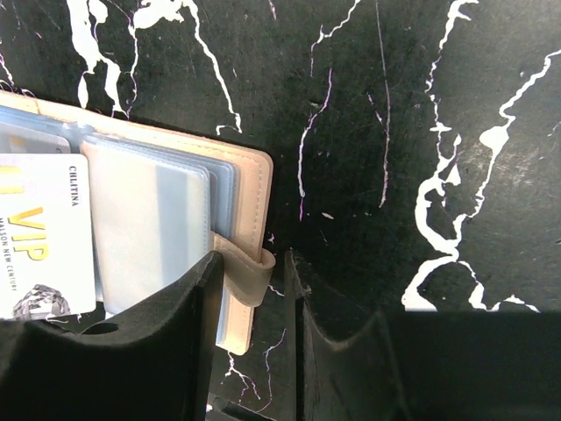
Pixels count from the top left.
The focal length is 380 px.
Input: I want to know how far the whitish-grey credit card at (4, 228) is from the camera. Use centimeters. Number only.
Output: 14.8
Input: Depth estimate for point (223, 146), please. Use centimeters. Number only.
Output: 13.6
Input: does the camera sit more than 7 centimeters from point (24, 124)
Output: Yes.
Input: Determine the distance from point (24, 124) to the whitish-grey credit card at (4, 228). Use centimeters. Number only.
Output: 4.3
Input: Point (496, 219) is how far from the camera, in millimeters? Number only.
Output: 121
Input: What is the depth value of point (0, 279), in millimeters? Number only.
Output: 156
